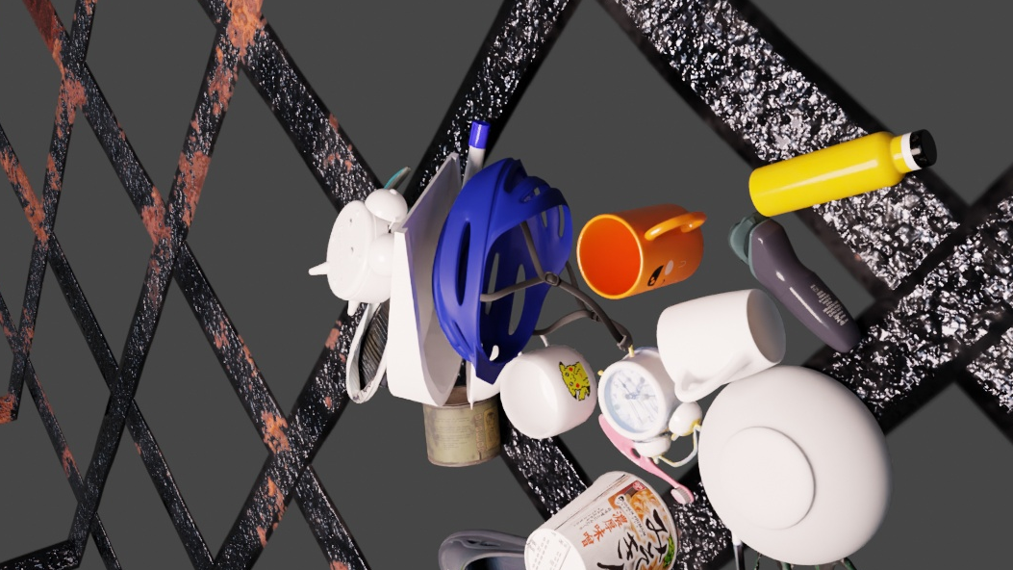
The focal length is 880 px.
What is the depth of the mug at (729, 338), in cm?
77.8
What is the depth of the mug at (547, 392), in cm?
96.4
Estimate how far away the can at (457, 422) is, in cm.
106.0
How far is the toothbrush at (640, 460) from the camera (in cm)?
92.0
